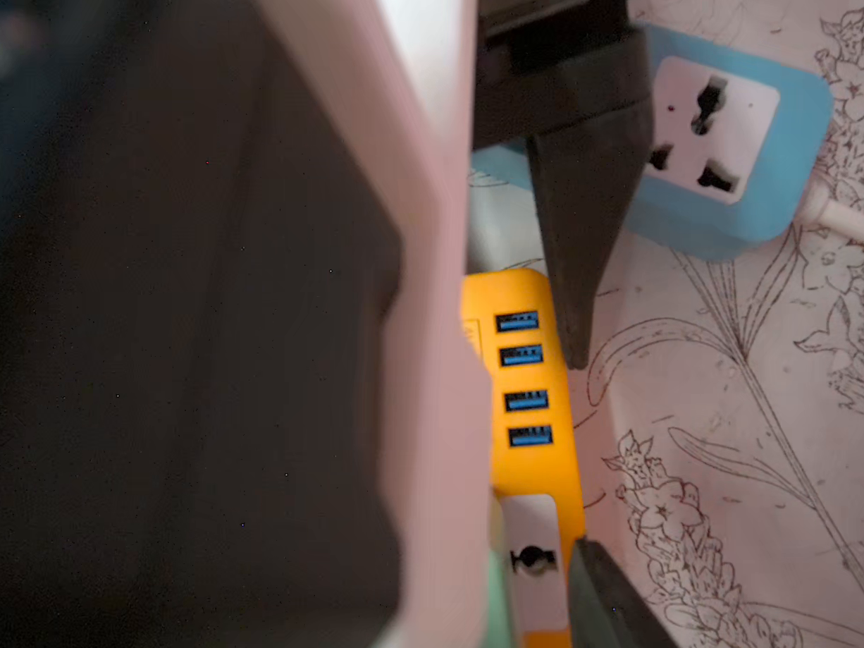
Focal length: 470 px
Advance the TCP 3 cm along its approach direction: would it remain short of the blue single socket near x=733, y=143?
Yes.

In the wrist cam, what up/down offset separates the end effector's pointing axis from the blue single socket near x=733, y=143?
Up by 6 cm.

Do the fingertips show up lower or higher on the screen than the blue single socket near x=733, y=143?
Lower.

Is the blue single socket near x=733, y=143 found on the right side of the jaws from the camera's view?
Yes.

